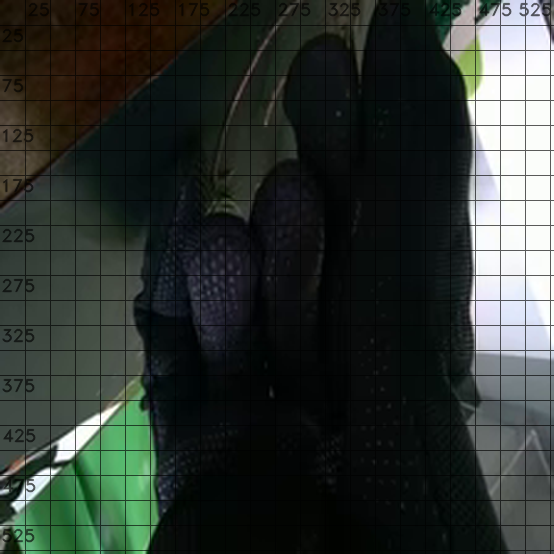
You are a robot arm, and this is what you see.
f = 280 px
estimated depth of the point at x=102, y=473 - 1.3 m
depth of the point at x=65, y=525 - 1.2 m
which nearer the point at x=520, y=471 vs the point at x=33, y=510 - the point at x=33, y=510
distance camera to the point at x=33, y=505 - 1.2 m
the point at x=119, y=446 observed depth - 1.3 m
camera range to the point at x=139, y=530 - 1.3 m
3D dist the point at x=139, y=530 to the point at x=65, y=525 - 0.3 m
